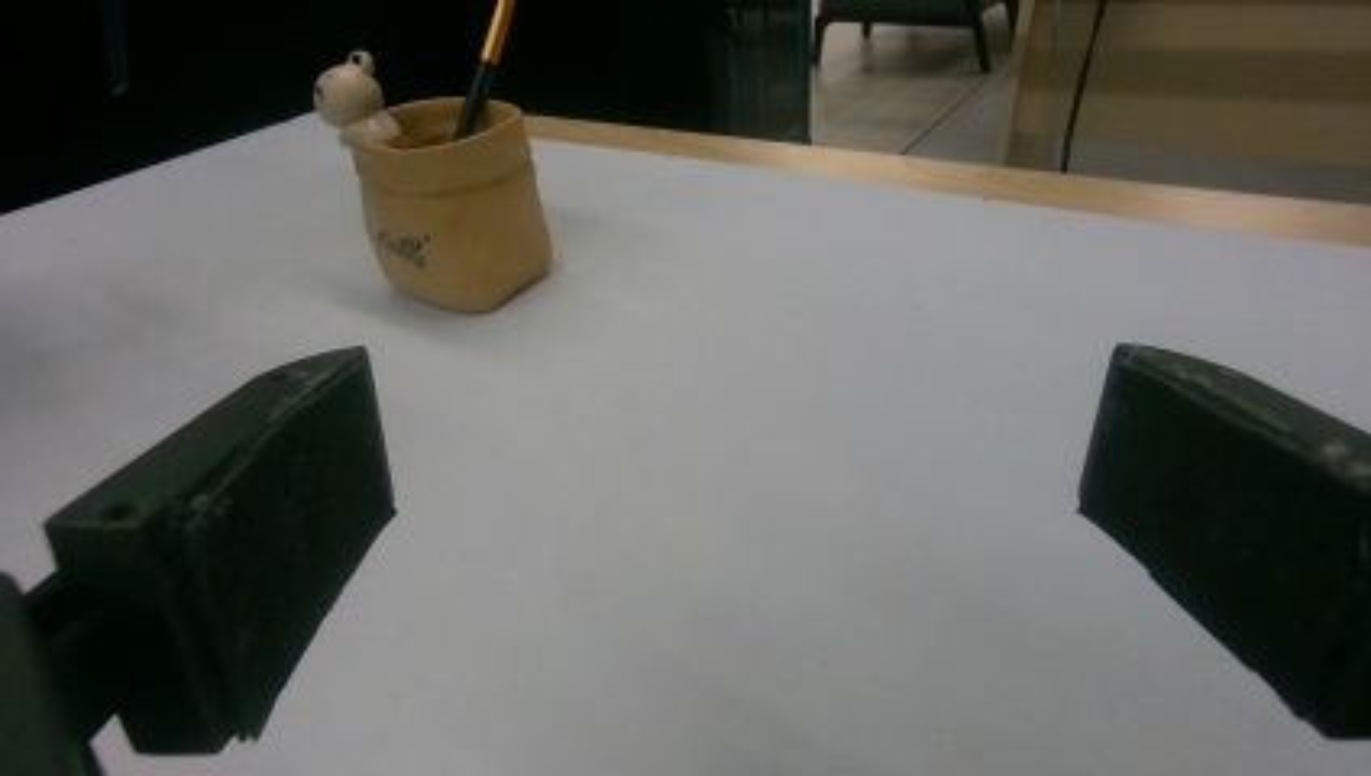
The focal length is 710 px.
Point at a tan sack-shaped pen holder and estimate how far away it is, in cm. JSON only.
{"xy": [451, 189], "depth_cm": 28.6}
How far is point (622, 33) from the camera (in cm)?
148.0
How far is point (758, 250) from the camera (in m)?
0.35
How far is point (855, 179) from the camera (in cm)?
44.5
